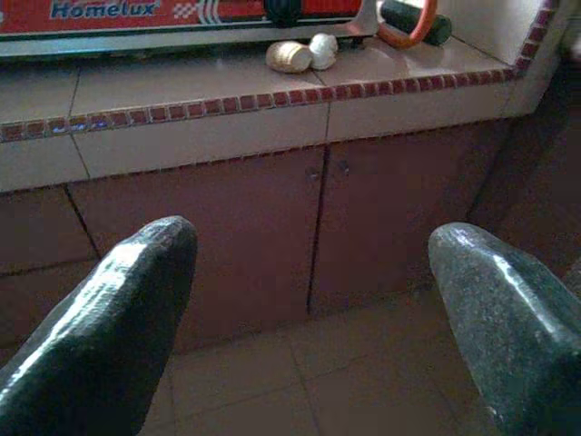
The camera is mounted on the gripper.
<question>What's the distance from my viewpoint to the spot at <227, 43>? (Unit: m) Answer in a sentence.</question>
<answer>The range from the camera to the spot at <227, 43> is 0.477 metres.</answer>
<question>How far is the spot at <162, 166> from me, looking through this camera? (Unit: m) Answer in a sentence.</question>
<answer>The range from the camera to the spot at <162, 166> is 0.441 metres.</answer>
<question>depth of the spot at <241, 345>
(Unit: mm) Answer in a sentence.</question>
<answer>The camera is separated from the spot at <241, 345> by 880 millimetres.</answer>
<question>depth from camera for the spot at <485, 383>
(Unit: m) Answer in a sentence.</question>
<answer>The z-distance from the camera to the spot at <485, 383> is 0.072 metres.</answer>
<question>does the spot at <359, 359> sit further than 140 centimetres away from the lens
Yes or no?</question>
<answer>No.</answer>
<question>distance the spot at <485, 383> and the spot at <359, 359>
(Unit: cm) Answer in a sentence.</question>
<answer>The Euclidean distance from the spot at <485, 383> to the spot at <359, 359> measures 87.0 centimetres.</answer>
